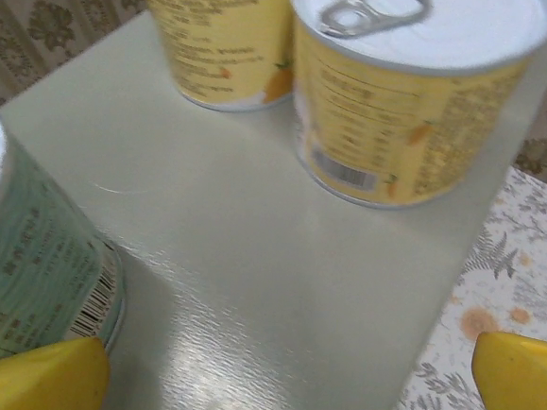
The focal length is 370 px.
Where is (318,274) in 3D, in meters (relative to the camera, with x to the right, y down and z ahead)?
(0.016, 0.024, 0.125)

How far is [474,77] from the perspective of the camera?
9.0 centimetres

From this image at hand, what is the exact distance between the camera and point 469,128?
0.108m

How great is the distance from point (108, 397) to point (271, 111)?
12.5cm

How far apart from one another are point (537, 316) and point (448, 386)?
0.152 m

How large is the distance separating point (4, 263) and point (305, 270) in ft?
0.275

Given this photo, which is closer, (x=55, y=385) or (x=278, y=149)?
(x=55, y=385)

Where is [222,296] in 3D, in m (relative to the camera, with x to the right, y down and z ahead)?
(-0.017, 0.030, 0.123)

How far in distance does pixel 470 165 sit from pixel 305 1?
0.268 ft

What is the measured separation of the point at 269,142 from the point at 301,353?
87 mm

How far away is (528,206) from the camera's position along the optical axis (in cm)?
53.1

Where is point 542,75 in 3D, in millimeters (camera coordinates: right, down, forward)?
(130, -63, 173)

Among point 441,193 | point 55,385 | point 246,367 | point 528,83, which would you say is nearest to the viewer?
point 55,385

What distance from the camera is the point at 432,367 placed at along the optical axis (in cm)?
42.3

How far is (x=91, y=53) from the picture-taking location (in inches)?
7.78

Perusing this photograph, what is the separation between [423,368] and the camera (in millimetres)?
422

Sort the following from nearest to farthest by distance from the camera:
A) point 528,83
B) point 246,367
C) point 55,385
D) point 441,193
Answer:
point 55,385 < point 246,367 < point 441,193 < point 528,83

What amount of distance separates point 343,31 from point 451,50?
0.093ft

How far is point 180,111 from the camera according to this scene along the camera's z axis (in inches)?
6.76

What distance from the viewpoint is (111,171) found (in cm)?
15.4

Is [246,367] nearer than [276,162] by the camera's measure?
Yes

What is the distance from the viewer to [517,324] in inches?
17.46

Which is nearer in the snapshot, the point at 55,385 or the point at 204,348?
the point at 55,385
